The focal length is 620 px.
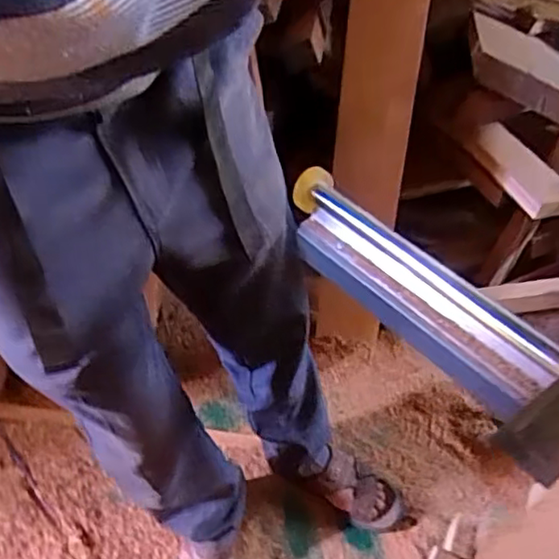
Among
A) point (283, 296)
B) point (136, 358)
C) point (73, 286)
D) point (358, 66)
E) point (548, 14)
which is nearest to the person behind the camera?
point (73, 286)

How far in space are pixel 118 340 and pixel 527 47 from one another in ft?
3.512

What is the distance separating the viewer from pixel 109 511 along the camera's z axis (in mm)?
1080

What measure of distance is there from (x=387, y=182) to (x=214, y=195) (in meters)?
0.551

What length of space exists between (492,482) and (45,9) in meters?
0.982

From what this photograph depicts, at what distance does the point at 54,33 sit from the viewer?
30.6 centimetres

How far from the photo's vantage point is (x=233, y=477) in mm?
900

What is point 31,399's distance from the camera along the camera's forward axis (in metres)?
1.275

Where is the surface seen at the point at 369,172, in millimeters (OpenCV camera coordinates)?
(160, -176, 1122)

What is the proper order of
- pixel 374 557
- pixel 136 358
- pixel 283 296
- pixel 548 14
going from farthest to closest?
pixel 548 14, pixel 374 557, pixel 283 296, pixel 136 358

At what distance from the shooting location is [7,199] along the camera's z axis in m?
0.528

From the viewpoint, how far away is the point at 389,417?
1.147 m

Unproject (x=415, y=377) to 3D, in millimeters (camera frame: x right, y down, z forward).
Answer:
(268, 197, 1184)

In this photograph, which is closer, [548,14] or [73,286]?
[73,286]

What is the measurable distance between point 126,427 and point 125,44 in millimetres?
417

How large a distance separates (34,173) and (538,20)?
111.4cm

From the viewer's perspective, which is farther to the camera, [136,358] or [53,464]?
[53,464]

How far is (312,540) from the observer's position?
1000mm

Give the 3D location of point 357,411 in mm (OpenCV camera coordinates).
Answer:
(152, 261, 1171)

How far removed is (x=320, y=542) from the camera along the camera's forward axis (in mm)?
996

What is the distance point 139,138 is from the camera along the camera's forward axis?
0.590 m

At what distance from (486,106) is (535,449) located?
914 millimetres

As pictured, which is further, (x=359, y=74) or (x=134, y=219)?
(x=359, y=74)
